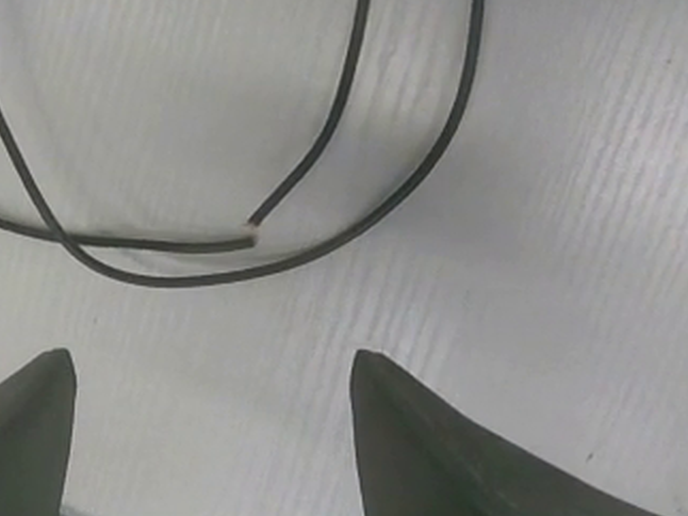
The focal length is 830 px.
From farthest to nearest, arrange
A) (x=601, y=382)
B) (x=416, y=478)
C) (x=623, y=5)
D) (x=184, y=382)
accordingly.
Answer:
(x=184, y=382) > (x=601, y=382) > (x=623, y=5) > (x=416, y=478)

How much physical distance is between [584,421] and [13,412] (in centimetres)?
17.7

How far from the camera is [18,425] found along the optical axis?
0.341 feet

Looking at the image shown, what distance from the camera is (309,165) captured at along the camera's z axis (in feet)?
0.778

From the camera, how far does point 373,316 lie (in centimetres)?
24.5

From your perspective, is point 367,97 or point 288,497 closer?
point 367,97

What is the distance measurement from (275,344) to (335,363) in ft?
0.062

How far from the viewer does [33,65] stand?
0.247 meters

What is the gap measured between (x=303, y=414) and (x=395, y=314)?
43 millimetres

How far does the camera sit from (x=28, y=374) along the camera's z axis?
0.121 metres

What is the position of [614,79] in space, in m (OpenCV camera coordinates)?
(0.067, -0.044, 0.222)

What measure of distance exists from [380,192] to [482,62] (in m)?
0.043

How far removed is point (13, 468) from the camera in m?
0.101

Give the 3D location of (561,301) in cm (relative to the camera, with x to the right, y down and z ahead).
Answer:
(5.8, 1.2, 23.5)

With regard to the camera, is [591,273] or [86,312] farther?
[86,312]

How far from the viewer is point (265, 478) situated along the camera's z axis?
263 millimetres

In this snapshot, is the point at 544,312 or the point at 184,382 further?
the point at 184,382

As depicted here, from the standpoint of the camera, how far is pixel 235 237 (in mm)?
247

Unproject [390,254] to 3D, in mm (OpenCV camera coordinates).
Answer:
(13, -1, 241)

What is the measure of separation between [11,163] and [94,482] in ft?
0.368

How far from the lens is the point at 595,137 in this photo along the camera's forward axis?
22.5 cm

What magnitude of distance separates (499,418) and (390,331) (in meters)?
0.039

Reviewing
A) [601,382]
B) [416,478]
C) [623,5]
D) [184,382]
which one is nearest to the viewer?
[416,478]
